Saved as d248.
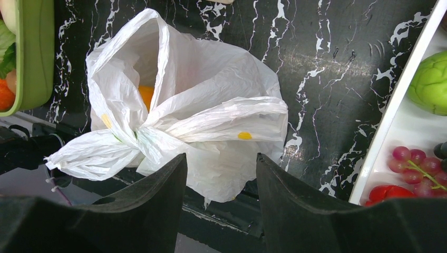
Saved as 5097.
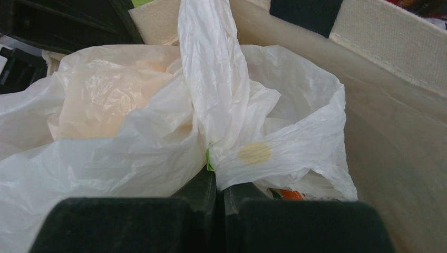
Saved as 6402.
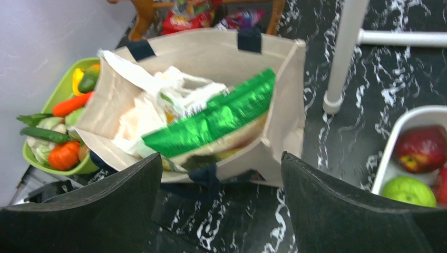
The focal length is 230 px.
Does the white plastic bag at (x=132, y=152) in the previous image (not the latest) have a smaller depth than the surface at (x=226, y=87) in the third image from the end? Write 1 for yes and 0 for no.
1
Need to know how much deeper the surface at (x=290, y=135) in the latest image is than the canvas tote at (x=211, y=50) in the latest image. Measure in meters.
0.119 meters
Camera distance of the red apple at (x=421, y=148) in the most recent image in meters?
0.350 meters
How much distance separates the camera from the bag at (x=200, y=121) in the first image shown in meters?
0.191 meters
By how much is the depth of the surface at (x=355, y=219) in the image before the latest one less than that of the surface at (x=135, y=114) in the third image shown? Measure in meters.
0.380 meters
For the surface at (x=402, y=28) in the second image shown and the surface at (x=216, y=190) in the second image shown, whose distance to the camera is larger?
The surface at (x=402, y=28) in the second image shown
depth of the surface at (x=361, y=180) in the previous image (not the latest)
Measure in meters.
0.242 meters
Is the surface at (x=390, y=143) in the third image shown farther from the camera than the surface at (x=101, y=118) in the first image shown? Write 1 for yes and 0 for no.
1
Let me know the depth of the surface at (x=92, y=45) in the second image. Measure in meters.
0.150 meters
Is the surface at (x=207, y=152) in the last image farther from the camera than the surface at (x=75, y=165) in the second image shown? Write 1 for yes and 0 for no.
1
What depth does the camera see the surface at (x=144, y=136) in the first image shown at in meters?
0.189 meters
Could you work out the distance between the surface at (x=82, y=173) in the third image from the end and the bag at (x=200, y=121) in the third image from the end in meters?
0.154 meters
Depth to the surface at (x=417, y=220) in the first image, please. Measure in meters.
0.032 meters
